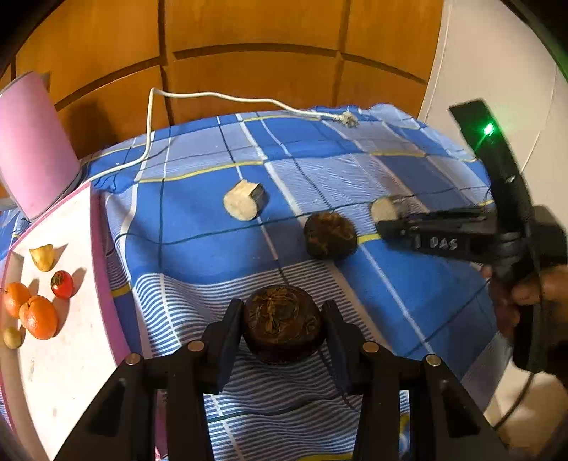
Operator: what is distance of the spot at [196, 68] to the camera
Use millimeters. A rough figure will do. Reply in plain English.
Robot: Roughly 295 mm from the viewpoint.
Operator: what is distance of the spot at [443, 320] to the camera
Use millimeters. A rough figure will do. Reply in plain English.
Robot: Roughly 141 mm from the viewpoint.
Operator: what is distance of the spot at [133, 302] to the camera
Use millimeters. A rough figure will do. Reply in plain English.
Robot: Roughly 136 mm from the viewpoint.
Operator: what is distance of the spot at [295, 340] to the camera
Use millimeters. A rough figure will do. Reply in plain English.
Robot: Roughly 96 mm from the viewpoint.
Operator: what is distance of the spot at [405, 229] to the camera
Use millimeters. A rough figure will do. Reply in plain English.
Robot: Roughly 157 mm from the viewpoint.
Operator: what is distance of the spot at [345, 308] to the camera
Use millimeters. A rough figure will do. Reply in plain English.
Robot: Roughly 151 mm from the viewpoint.
Operator: how far is the spot at [196, 68] from the spot at [443, 320] in real life
Use millimeters. A rough figure will do. Reply in plain English.
Robot: Just about 536 mm.
Operator: Looking at this photo, what's the depth of the spot at [302, 359]? Use millimeters. A rough figure will do. Reply in plain English.
Robot: It's about 101 mm away.
